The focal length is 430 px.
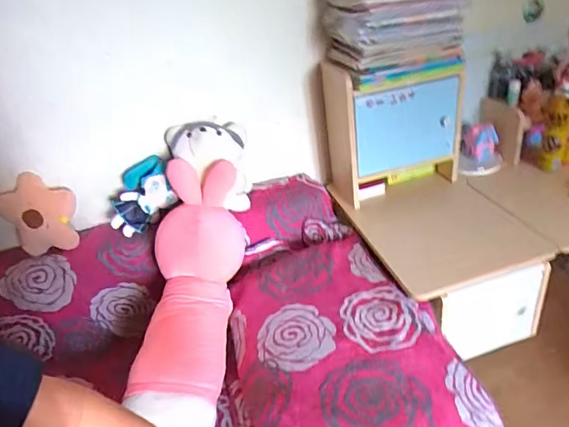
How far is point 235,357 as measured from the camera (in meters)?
1.126

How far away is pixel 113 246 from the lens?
1.254m

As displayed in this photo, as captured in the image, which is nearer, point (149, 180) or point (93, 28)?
point (93, 28)

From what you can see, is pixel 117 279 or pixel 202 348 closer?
pixel 202 348

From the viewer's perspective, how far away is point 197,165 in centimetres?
128.4

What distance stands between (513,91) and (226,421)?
1293 mm

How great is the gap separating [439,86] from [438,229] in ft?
1.517

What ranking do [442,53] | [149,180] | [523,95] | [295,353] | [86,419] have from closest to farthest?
1. [86,419]
2. [295,353]
3. [442,53]
4. [149,180]
5. [523,95]

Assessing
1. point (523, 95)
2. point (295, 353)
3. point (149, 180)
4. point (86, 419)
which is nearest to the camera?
point (86, 419)

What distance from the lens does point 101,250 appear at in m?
1.258

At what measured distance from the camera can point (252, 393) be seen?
1.030 meters

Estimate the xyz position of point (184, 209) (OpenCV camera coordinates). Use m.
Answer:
(-0.275, -0.011, 1.194)

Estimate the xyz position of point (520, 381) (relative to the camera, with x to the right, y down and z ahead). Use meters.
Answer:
(0.788, 0.561, 1.398)

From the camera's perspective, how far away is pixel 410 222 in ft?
4.618

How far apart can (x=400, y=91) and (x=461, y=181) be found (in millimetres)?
377

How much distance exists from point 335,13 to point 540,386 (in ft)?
4.341

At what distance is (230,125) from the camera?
1.311 m

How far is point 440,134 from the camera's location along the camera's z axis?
128.2cm

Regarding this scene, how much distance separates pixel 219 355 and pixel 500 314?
72.9cm

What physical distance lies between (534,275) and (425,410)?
49.7 cm

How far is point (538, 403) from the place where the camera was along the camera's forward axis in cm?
135.3

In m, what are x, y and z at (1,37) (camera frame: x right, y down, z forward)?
(-0.716, -0.447, 1.121)

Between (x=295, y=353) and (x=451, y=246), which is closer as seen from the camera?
(x=295, y=353)
